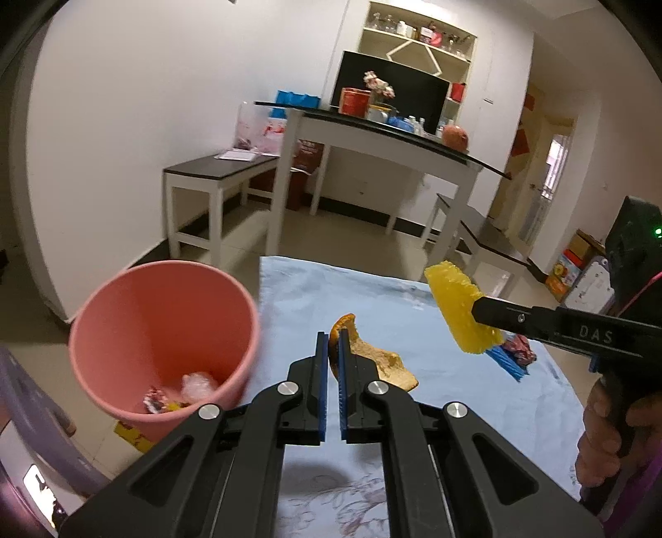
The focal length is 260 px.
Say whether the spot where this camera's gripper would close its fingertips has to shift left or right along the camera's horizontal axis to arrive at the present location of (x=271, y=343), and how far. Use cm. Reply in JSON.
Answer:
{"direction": "left", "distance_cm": 6.6}

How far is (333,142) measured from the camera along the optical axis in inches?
28.13

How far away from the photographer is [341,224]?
1853 millimetres

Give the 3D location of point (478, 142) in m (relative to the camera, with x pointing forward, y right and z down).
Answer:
(1.570, 1.146, -1.024)

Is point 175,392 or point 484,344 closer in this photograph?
point 484,344

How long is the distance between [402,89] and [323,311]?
1588 mm

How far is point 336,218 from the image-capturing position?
6.331 feet

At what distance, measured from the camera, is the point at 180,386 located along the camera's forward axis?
34.8 cm

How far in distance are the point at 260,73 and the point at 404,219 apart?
1.570m

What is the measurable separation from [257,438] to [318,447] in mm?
171

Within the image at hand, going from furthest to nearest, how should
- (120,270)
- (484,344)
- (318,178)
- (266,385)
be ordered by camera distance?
(318,178) > (120,270) > (266,385) > (484,344)

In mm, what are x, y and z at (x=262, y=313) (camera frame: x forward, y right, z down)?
(311, -87, 50)

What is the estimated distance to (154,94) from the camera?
594mm

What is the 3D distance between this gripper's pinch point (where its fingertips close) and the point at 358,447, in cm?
14.3

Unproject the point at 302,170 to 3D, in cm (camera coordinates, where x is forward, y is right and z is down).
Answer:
(174.0, -21.6, -74.6)

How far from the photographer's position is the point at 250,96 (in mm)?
1306

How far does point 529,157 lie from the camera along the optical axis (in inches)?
94.09

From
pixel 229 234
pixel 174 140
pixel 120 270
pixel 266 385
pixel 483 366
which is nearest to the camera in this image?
pixel 266 385

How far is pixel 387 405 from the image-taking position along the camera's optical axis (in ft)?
0.230

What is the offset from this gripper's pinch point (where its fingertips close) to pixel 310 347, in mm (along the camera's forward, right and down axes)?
(151, -24, 50)

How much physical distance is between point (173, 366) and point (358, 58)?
1782mm

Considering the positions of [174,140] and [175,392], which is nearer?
[175,392]

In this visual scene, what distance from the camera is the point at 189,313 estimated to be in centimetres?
31.1

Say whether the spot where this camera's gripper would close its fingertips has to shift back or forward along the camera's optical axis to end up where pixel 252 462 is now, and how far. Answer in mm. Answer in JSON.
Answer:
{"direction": "back", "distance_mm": 84}

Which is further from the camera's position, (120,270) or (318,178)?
(318,178)

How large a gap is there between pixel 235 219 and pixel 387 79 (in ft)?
4.448

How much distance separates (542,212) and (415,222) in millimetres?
1954
